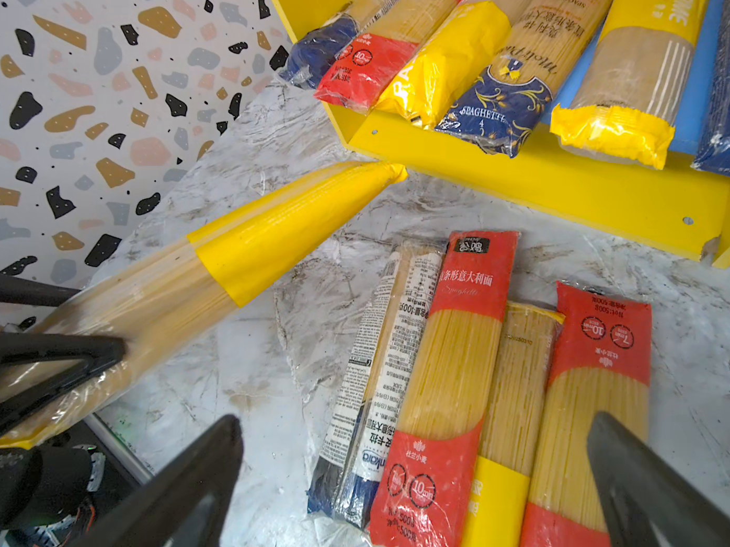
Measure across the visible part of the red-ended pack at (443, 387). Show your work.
Physical size ≈ 7.2 cm
Edge pixels: (409, 381), (488, 396)
Apparent size = √((488 - 409)² + (396 - 381)²) = 80 px
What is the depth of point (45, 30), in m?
0.487
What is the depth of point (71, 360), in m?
0.190
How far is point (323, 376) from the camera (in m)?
0.390
